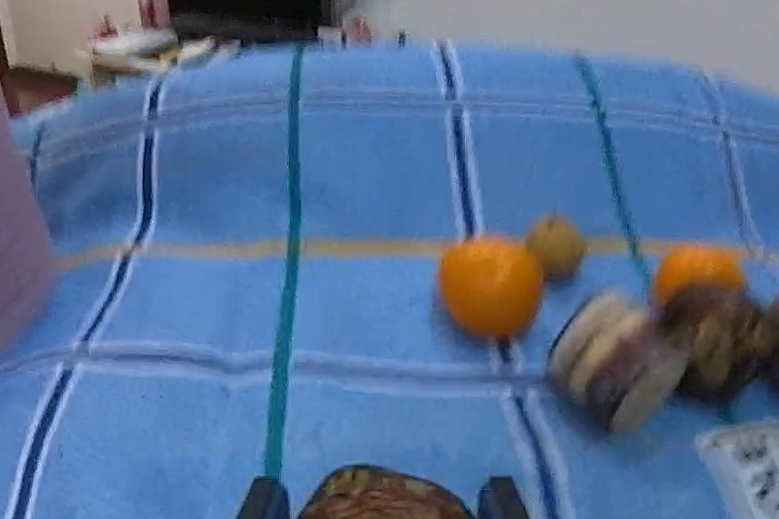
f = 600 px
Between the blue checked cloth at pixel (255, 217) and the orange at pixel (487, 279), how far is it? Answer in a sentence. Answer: I'd say 122 millimeters.
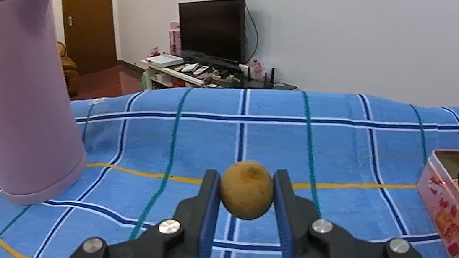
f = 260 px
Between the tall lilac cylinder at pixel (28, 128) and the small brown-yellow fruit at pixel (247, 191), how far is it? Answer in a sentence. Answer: I'd say 240 millimeters.
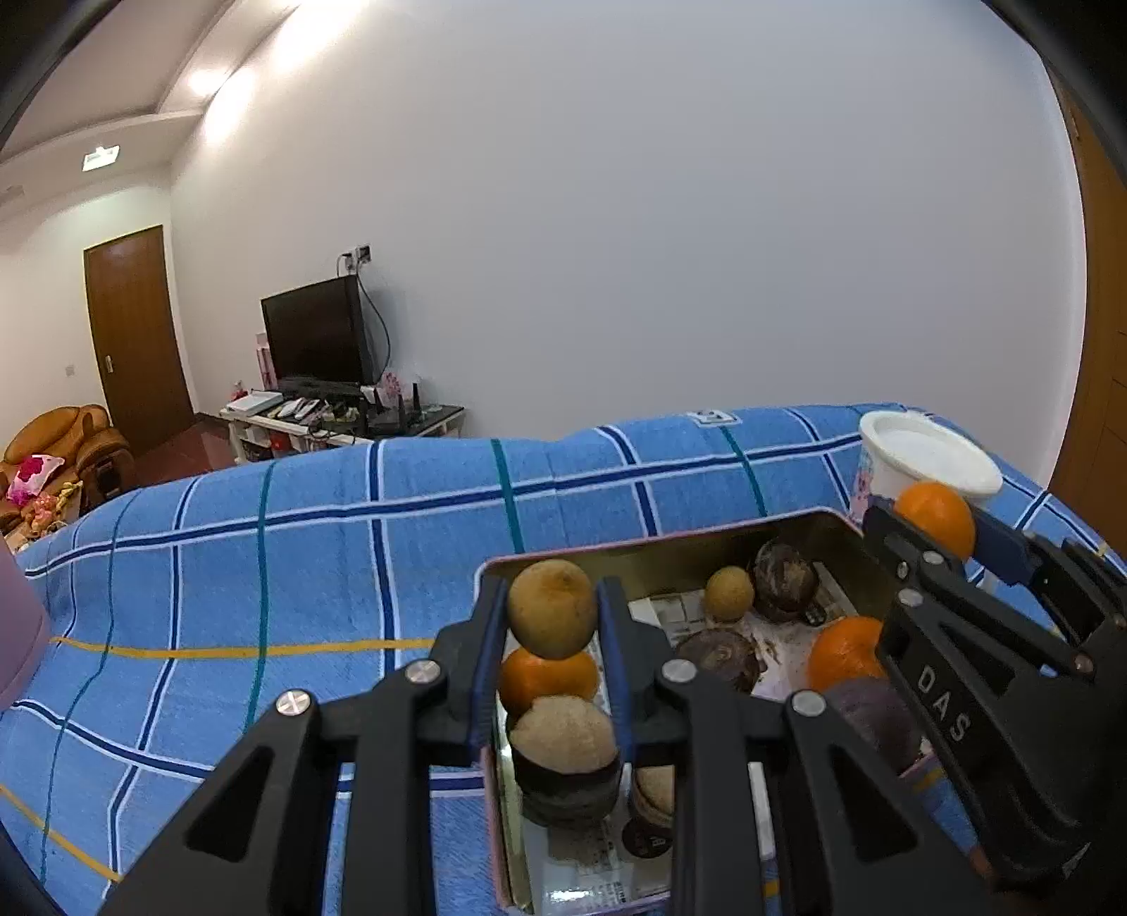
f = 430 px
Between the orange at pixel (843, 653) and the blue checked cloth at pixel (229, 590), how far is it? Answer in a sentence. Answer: I'd say 321 millimeters.
